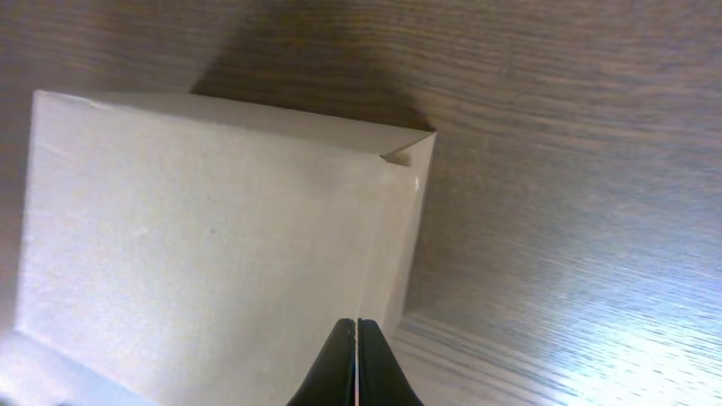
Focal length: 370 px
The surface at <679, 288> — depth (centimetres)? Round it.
19
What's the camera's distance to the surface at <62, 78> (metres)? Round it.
0.34
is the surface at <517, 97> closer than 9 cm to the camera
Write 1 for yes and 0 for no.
0
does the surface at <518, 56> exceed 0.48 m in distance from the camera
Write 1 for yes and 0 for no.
0
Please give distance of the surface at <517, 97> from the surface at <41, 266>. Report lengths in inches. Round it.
11
